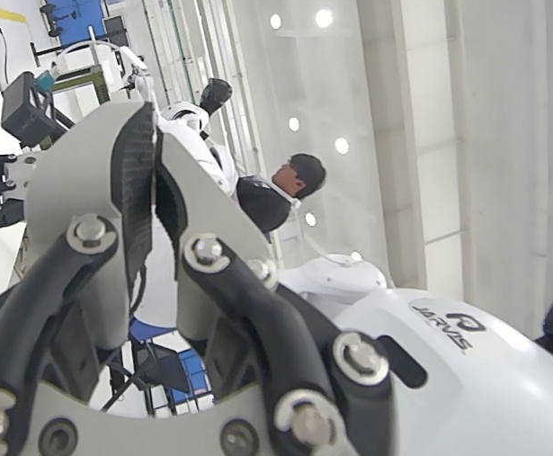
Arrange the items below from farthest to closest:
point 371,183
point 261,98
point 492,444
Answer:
point 261,98 > point 371,183 > point 492,444

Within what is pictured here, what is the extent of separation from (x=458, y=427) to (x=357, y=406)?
1.288 feet

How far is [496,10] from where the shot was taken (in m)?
3.08

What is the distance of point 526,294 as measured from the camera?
388.1cm

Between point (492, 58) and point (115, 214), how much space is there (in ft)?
12.21

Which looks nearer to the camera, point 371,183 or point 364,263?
point 364,263

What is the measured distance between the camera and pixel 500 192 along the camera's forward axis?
145.58 inches

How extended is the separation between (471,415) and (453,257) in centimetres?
425.8

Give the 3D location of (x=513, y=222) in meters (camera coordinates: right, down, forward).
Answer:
(1.733, -0.065, 3.714)

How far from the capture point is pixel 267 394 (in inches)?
2.94

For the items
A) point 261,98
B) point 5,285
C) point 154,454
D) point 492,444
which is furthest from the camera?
point 261,98

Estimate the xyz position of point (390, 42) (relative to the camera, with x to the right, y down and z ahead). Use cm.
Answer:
(101.3, -160.2, 385.3)

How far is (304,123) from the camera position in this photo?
17.715 ft

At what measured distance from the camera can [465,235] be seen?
4251mm

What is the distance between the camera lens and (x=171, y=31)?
516.6cm

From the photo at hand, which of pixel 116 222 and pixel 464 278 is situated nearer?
pixel 116 222

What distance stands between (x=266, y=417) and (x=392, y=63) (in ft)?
14.00

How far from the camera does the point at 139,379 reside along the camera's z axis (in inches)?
104.12

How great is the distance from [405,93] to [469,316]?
11.732ft

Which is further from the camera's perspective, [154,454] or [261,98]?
[261,98]

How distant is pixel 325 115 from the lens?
197.40 inches

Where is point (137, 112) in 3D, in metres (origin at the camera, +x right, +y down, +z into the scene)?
(-0.036, -0.030, 0.108)

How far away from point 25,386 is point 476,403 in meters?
0.43
